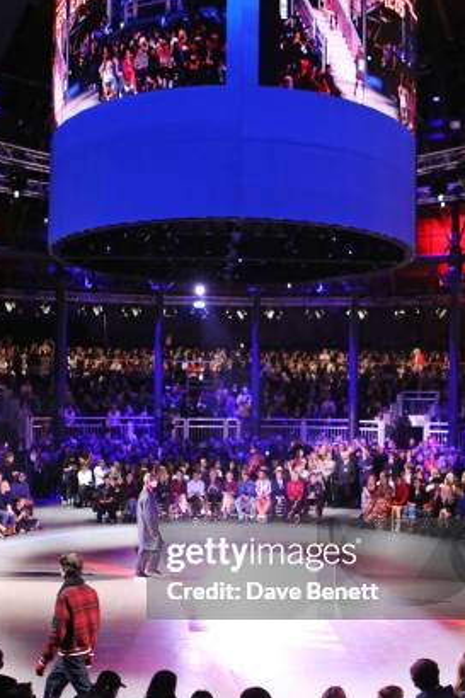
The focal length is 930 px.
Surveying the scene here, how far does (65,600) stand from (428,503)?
1114cm

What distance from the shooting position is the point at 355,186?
10.2 m

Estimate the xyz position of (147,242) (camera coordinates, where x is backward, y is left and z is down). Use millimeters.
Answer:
(-13239, 1204, -1500)

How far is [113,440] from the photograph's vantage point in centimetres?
2378

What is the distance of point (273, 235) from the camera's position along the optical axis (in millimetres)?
12815

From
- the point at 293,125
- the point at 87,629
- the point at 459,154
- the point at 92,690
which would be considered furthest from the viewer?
the point at 459,154

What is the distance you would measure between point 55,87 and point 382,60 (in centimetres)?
382

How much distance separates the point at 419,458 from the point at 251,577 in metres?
9.78

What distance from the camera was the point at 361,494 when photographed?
20.2 m

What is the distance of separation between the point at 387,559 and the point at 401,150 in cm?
651

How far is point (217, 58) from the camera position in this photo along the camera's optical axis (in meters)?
9.66

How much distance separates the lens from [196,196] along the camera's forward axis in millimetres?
9736

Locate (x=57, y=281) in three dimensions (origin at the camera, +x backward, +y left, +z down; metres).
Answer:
(-24.26, 4.56, -1.74)

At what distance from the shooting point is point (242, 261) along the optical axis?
1421 centimetres

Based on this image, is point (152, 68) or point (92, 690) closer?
point (92, 690)

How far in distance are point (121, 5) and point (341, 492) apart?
1287 centimetres

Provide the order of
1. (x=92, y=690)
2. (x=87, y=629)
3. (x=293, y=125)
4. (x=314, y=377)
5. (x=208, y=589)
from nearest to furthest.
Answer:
(x=92, y=690) < (x=87, y=629) < (x=293, y=125) < (x=208, y=589) < (x=314, y=377)

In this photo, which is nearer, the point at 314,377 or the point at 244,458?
the point at 244,458

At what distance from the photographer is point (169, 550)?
14.0m

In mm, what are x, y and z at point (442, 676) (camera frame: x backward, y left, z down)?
(-8428, -1926, 3012)

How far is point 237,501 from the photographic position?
18.0 meters

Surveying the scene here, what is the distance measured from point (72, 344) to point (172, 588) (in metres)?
23.7
